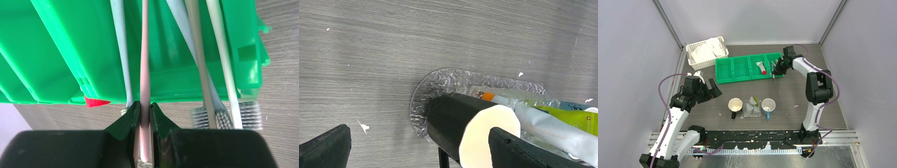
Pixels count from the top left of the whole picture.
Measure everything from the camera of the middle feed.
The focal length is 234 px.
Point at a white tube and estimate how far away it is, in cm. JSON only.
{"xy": [556, 133], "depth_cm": 27.3}
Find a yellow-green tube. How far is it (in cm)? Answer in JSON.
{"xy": [573, 119], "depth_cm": 27.8}
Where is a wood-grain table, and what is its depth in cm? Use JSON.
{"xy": [329, 35], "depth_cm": 26.4}
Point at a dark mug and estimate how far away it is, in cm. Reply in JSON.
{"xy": [475, 140], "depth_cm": 24.1}
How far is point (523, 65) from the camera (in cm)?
40.6
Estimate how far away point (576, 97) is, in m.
0.495
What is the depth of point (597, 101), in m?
0.536
